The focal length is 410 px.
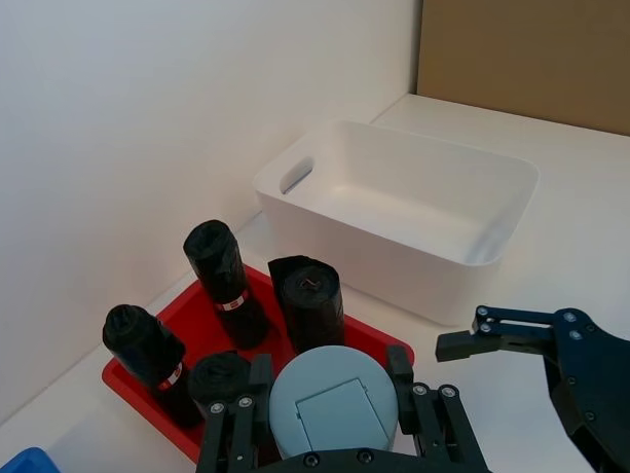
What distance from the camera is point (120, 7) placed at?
36.9 centimetres

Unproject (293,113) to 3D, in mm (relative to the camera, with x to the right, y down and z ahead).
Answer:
(-33, -189, 621)

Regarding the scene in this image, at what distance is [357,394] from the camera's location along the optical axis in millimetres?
163

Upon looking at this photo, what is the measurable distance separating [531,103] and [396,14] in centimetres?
30.8

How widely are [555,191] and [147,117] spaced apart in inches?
22.71

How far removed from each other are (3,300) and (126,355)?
17.7cm

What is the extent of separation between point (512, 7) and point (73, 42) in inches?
27.39

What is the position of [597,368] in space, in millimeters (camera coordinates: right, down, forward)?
(131, 61, 187)

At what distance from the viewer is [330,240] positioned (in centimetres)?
45.9

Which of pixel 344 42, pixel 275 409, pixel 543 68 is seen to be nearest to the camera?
pixel 275 409

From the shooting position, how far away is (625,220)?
0.55 meters

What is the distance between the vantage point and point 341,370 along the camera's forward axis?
16.9 cm

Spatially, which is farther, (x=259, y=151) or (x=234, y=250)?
(x=259, y=151)

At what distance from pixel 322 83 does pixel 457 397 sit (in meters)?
0.58

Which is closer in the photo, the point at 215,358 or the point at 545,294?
the point at 215,358

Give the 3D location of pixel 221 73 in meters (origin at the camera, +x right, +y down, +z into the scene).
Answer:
(-0.113, -0.197, 0.486)

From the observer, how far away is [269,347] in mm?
455

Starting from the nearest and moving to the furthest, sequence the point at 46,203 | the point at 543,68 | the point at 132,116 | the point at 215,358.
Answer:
the point at 215,358
the point at 46,203
the point at 132,116
the point at 543,68

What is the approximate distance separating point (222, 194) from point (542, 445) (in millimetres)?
459

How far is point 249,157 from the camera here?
579mm

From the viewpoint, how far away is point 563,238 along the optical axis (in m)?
0.54

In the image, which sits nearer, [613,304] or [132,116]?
[132,116]

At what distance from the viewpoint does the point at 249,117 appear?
550mm
